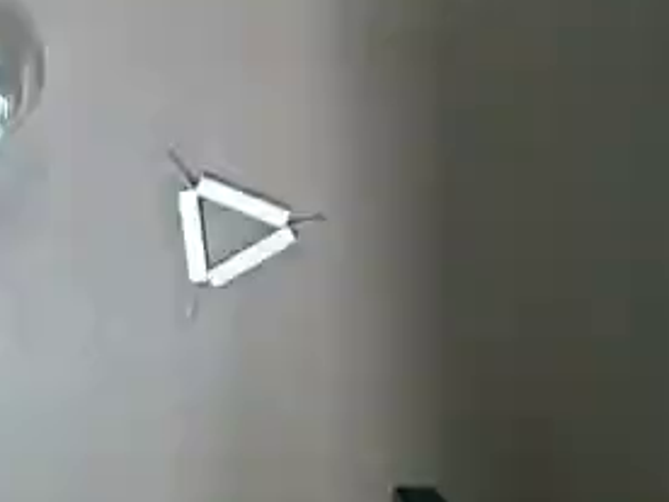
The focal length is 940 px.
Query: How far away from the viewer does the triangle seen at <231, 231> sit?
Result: 0.558 m
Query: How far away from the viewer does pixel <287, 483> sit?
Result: 0.603 m
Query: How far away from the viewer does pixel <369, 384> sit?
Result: 0.593 m
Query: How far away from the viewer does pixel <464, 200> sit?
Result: 0.571 m
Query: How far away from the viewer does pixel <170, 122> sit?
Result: 0.540 m
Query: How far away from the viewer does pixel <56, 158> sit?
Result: 0.537 m
